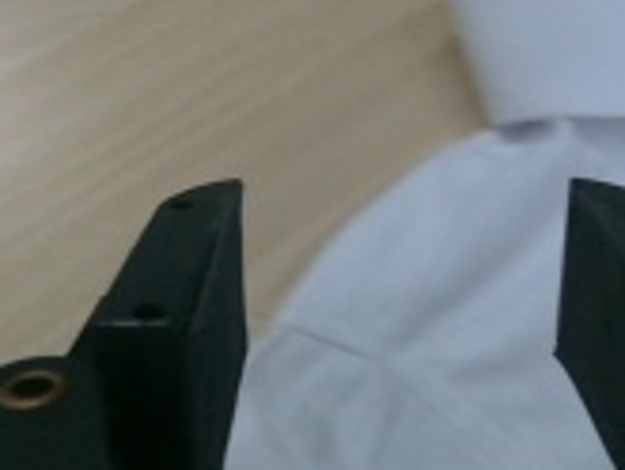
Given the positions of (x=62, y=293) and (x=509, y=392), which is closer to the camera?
(x=509, y=392)

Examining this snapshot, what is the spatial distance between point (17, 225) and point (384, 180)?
9.5 cm

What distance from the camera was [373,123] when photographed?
0.216 meters

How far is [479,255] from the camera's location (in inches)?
7.53

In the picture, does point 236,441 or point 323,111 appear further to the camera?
point 323,111

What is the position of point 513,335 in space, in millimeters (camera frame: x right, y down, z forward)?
(44, 22, 180)

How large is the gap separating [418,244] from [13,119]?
121 mm

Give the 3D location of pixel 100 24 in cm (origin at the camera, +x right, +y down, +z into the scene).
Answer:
(-6.5, -6.4, 25.0)

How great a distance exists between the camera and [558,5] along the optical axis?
210mm

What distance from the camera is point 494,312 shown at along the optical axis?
0.601 ft

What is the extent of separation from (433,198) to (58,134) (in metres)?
0.105

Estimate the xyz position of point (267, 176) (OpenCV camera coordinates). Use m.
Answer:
(-0.011, -0.015, 0.211)

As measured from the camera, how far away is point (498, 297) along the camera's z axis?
185mm

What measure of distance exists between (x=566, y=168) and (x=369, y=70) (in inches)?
2.40

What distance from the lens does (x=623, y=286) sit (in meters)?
0.082

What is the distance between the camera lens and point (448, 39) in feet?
0.748

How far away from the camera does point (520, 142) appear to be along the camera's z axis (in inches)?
8.12

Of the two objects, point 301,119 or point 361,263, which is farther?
point 301,119

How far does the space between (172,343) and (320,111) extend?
15.4 cm

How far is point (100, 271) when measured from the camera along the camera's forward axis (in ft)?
0.664

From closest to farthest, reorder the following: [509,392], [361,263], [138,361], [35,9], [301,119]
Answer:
[138,361] < [509,392] < [361,263] < [301,119] < [35,9]

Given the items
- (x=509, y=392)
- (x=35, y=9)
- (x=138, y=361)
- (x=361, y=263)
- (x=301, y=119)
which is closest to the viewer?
(x=138, y=361)

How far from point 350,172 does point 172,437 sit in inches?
5.50
